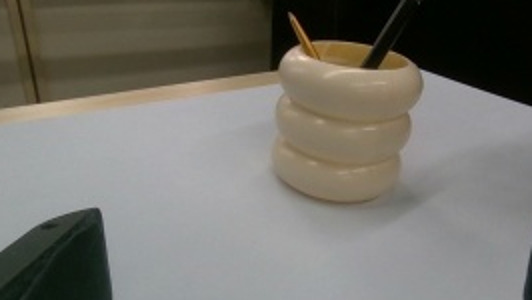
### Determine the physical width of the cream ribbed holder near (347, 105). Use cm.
9.8

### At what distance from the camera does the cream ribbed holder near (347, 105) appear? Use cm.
27.9

